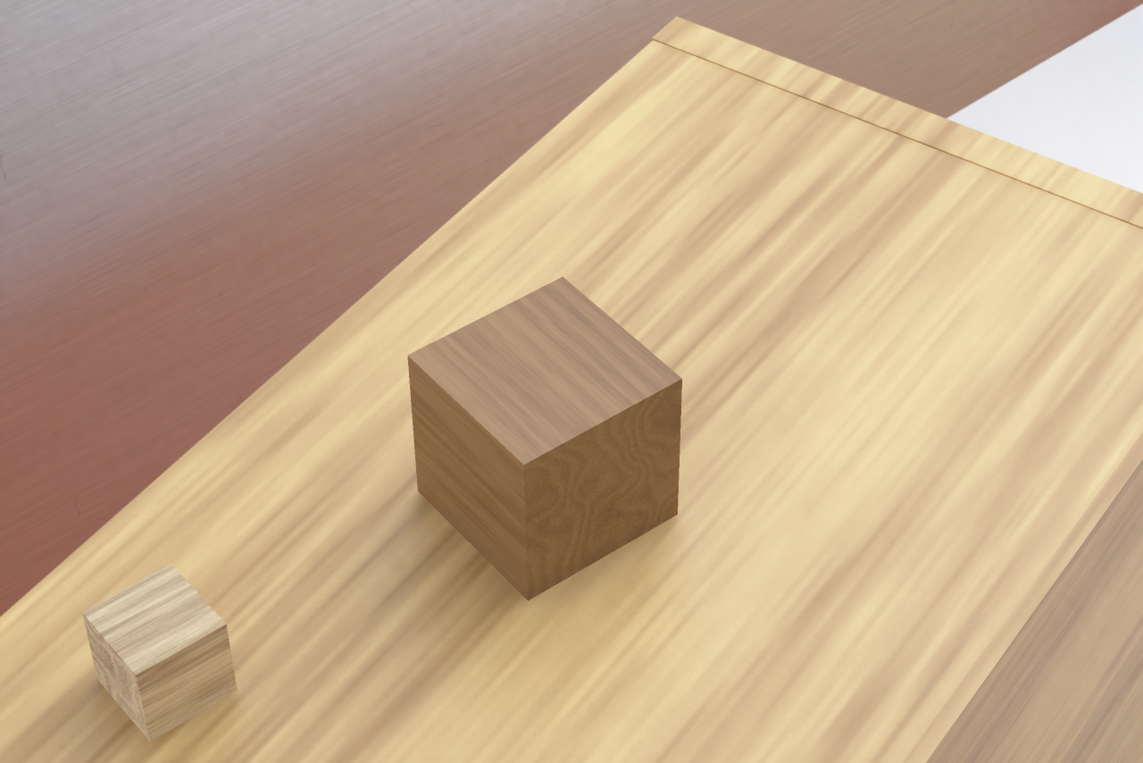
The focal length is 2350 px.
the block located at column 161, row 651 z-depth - 50 centimeters
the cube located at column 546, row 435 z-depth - 52 centimeters
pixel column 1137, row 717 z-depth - 71 centimeters
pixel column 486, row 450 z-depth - 52 centimeters
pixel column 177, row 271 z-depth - 107 centimeters
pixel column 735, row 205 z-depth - 64 centimeters
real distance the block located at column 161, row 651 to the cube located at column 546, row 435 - 9 centimeters
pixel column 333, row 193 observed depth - 111 centimeters
